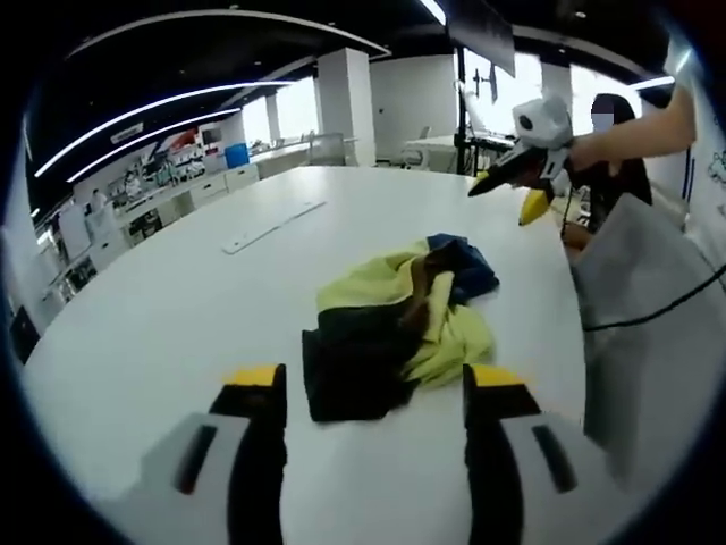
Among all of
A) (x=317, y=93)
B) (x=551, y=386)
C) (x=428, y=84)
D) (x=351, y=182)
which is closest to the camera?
(x=551, y=386)

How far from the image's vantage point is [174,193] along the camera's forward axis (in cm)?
163.8

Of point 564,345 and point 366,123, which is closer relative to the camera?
point 564,345

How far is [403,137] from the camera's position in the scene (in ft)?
14.765

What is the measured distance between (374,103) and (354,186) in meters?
4.866

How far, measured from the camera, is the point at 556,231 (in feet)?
1.339

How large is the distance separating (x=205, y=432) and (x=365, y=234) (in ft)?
1.314

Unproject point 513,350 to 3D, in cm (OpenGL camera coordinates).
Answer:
(14.3, -8.3, -20.2)

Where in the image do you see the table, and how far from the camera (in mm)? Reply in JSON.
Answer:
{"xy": [170, 307], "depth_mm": 291}

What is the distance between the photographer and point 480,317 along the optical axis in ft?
0.730

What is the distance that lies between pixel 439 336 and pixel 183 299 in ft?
1.289

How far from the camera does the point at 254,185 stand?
953 mm

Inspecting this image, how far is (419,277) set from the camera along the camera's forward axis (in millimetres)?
223

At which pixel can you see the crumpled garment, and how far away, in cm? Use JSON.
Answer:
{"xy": [391, 329], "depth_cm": 18.2}

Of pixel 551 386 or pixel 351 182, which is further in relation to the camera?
pixel 351 182

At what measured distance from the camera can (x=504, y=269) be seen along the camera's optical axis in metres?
0.314

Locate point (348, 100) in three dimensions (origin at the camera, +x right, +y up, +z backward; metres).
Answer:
(-0.419, 2.959, -3.475)

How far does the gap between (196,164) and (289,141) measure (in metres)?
2.679

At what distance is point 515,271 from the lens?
1.006ft
